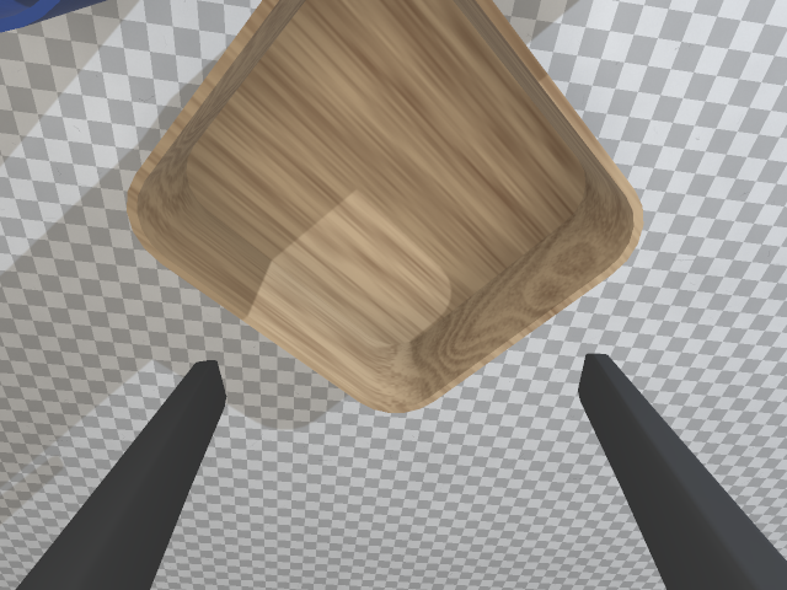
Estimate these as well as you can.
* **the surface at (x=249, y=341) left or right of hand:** left
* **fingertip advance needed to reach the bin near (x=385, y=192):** 17.4 cm
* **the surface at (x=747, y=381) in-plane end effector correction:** 23.7 cm to the right, 15.8 cm down
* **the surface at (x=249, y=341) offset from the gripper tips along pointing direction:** 17.8 cm
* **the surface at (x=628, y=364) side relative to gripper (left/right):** right
